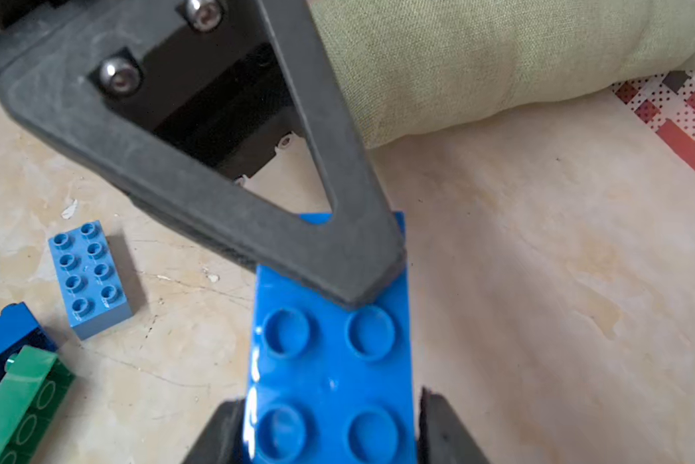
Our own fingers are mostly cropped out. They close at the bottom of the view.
Q1. Which way is the light blue brick at (93,278), left or right of the gripper jaws?
A1. left

Q2. How far should the hand move laterally to line up with the green brick at (6,435)? Roughly is fine. Write numbers in words.
A2. sixteen centimetres to the left

Q3. In the direction the gripper is pointing, how far off is the green brick at (6,435)? Roughly is fine. Write numbers in words.
A3. eight centimetres

